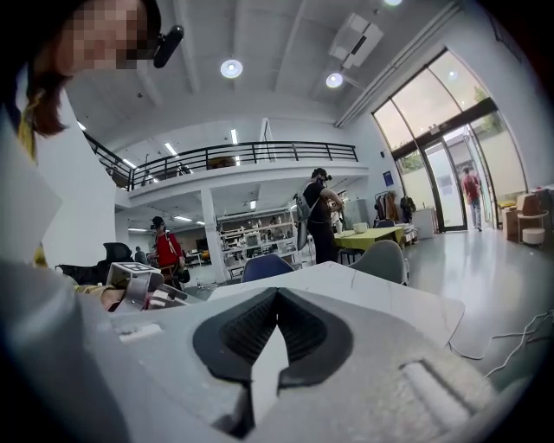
Q: Along the viewing direction, how far away is the spot at pixel (286, 105)? Give it in meters.
A: 3.69
Q: Check whether the camera can see a person.
A: Yes
